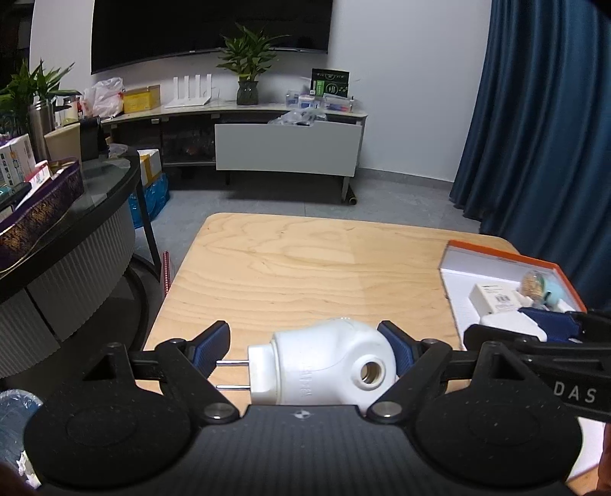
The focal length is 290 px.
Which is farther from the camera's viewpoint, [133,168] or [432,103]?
[432,103]

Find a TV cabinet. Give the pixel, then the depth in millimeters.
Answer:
[286,149], 1095 millimeters

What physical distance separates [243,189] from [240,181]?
0.113m

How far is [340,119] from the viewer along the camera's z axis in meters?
1.109

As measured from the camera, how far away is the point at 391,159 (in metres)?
1.616

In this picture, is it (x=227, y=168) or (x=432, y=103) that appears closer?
(x=227, y=168)

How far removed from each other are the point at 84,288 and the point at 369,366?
49.6 cm

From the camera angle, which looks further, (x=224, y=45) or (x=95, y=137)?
(x=224, y=45)

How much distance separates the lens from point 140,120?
1.047 meters

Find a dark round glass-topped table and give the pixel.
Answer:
(76, 214)

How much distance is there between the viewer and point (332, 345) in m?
0.106

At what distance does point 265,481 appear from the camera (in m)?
0.039

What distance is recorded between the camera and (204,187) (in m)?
1.395

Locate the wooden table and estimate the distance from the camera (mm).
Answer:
(306, 267), 358 mm

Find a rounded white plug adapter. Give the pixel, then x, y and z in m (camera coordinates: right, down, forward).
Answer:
(325, 368), at (0.007, 0.040, 0.102)

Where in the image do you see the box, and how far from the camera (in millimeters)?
(455, 267), 366 millimeters

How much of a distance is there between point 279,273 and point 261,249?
5.4 centimetres

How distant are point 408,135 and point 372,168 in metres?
0.311

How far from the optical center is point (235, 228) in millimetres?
415

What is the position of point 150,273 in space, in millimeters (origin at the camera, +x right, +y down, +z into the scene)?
(-514, 37, 844)

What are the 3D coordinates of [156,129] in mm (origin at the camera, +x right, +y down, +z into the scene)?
(-699, -624, 1098)

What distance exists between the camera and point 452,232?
1.535 feet
